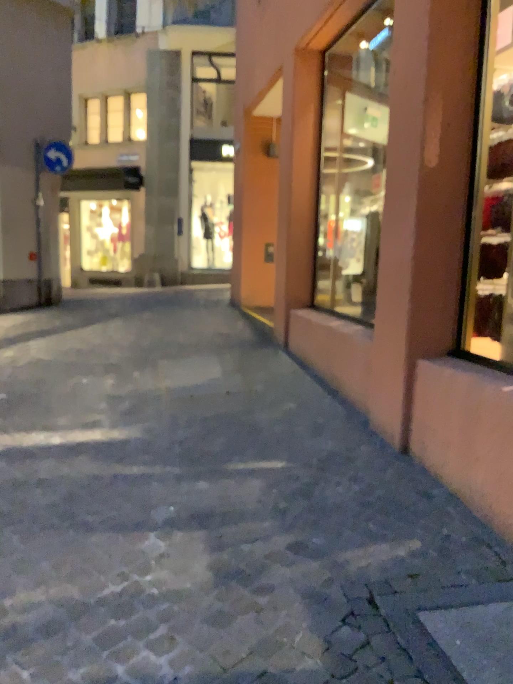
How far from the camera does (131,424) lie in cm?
392

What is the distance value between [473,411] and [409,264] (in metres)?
0.98

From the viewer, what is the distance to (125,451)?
11.3 feet

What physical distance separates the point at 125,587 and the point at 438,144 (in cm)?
272

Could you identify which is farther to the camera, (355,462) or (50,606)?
(355,462)

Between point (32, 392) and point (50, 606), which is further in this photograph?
point (32, 392)

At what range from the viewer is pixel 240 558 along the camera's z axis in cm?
231

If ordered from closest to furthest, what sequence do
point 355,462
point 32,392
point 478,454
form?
1. point 478,454
2. point 355,462
3. point 32,392

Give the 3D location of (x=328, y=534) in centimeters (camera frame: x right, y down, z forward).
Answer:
(32, 87, 249)

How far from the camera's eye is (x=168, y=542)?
2438 millimetres

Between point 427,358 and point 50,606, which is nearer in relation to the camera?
point 50,606

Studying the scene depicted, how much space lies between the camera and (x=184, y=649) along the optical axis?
1.82 metres

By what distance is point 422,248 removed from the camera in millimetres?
3287

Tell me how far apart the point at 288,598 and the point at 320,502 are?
2.51 ft

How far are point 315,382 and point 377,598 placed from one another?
274 centimetres

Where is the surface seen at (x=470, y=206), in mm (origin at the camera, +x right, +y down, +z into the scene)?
(1216, -729, 3256)

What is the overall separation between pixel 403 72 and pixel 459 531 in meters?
2.54

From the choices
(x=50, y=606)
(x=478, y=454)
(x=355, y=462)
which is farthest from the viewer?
(x=355, y=462)

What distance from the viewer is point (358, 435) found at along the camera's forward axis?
367cm

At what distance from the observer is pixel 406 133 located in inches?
132

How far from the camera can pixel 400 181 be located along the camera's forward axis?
3.42 m

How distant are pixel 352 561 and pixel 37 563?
1.27 metres

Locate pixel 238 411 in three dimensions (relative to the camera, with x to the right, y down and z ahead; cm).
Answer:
(-13, 55, 409)
